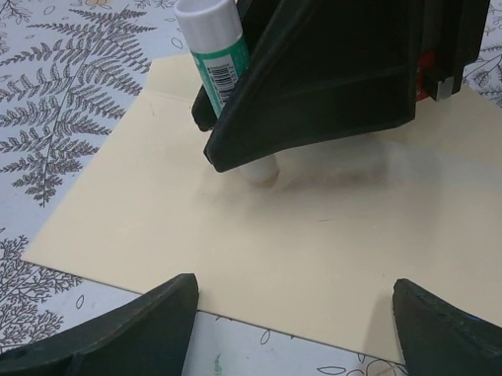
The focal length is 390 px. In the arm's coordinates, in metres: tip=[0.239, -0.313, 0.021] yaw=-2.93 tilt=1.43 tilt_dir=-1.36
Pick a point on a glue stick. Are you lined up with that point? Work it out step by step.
Glue stick: pixel (209, 22)
Spot straight below the gripper: (292, 292)
Error right in the picture ≈ -0.029 m
Error up in the picture ≈ 0.055 m
Picture right, in the arm's axes = (cos(yaw), sin(yaw)) = (cos(-2.93), sin(-2.93)) = (-0.978, -0.210)
Picture up, in the arm's axes = (-sin(yaw), cos(yaw)) = (0.210, -0.978)
Move = error right · picture right + error up · picture up = -0.029 · (-0.978, -0.210) + 0.055 · (0.210, -0.978) = (0.040, -0.048) m
New position = tip + move = (0.239, -0.313) + (0.040, -0.048) = (0.279, -0.361) m
Distance to move = √(0.040² + (-0.048)²) = 0.062 m
Lined up (within 0.02 m)? 0.062 ≥ 0.02, so no
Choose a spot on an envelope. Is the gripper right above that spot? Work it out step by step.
Envelope: pixel (439, 200)
Spot straight below the gripper: (292, 292)
Error right in the picture ≈ 0.069 m
Error up in the picture ≈ 0.049 m
Picture right, in the arm's axes = (cos(yaw), sin(yaw)) = (cos(-2.93), sin(-2.93)) = (-0.978, -0.210)
Picture up, in the arm's axes = (-sin(yaw), cos(yaw)) = (0.210, -0.978)
Move = error right · picture right + error up · picture up = 0.069 · (-0.978, -0.210) + 0.049 · (0.210, -0.978) = (-0.057, -0.062) m
New position = tip + move = (0.239, -0.313) + (-0.057, -0.062) = (0.182, -0.375) m
Distance to move = √((-0.057)² + (-0.062)²) = 0.084 m
Lined up (within 0.02 m)? 0.084 ≥ 0.02, so no
